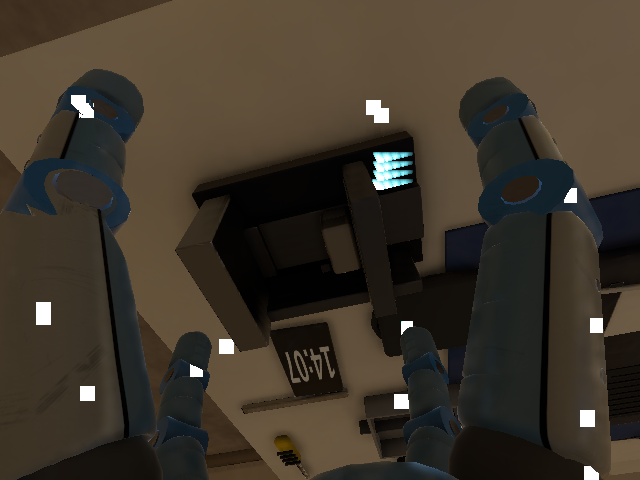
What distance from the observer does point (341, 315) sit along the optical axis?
0.404m

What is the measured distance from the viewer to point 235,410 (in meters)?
0.526

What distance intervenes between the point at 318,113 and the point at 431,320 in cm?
27.9

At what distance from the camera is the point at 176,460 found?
0.100 meters

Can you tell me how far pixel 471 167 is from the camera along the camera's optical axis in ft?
0.971

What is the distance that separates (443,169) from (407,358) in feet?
0.661

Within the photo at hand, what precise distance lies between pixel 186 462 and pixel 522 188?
0.124 m

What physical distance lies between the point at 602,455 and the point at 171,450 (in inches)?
4.62

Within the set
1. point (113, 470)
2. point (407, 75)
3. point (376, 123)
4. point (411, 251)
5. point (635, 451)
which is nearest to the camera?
point (113, 470)

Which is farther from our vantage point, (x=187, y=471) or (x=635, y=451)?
(x=635, y=451)

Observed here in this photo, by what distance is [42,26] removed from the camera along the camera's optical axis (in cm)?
81.5

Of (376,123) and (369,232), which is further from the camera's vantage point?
(376,123)

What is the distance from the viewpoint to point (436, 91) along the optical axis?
0.844 ft

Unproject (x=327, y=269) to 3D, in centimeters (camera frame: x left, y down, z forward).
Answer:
(-0.7, 2.6, 26.9)

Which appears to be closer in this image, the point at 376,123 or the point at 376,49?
the point at 376,49

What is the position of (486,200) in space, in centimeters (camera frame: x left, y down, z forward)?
(-3.7, -0.9, 6.8)

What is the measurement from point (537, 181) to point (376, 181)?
0.722 feet

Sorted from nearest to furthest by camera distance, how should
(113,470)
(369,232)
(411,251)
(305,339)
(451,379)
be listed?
(113,470) → (369,232) → (411,251) → (305,339) → (451,379)

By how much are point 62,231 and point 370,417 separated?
532 mm

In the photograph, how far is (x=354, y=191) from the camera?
22.0 cm

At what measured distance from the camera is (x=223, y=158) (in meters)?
0.282

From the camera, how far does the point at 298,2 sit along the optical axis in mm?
221

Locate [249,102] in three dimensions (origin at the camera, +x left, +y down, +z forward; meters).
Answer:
(0.058, -0.114, 0.256)
